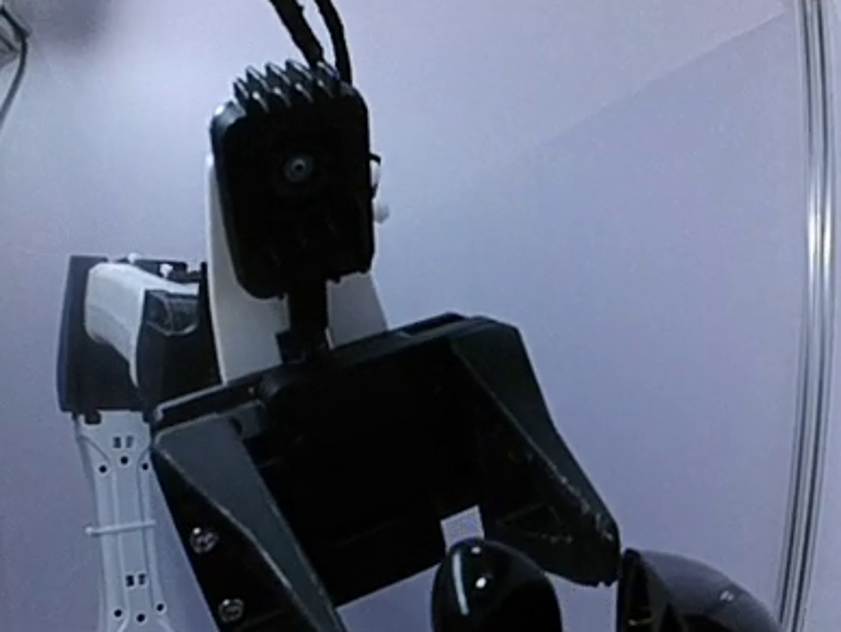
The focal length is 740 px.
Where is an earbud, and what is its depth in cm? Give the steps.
Position in the image: (494, 598)
Edges: (433, 607), (558, 607)
Span in pixels = 558 - 433 = 125 px
Real span ≈ 1.6 cm
Depth = focal length · real span / span in pixels = 740 · 1.6 / 125 = 9.5 cm
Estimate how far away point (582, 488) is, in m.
0.159
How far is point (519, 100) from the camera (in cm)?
76.3
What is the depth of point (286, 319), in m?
0.199
